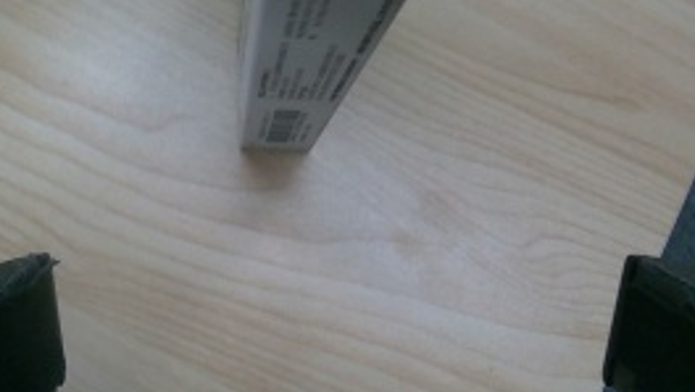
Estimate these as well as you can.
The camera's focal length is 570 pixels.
Question: Checking: how far is the spot at (562, 372) from my camera right now?
Answer: The camera sees the spot at (562, 372) at a depth of 23.4 centimetres.

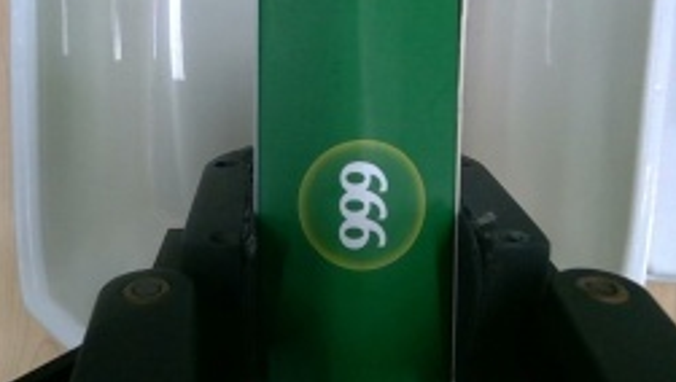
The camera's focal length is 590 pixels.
Question: Checking: how far is the spot at (518, 283) from my camera right now?
Answer: The camera sees the spot at (518, 283) at a depth of 8.0 centimetres.

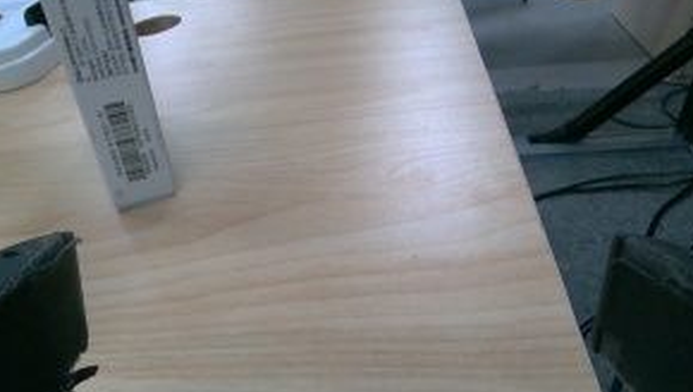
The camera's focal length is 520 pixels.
Question: Checking: how far is the spot at (96, 17) from my camera right now?
Answer: The camera sees the spot at (96, 17) at a depth of 18.1 centimetres.

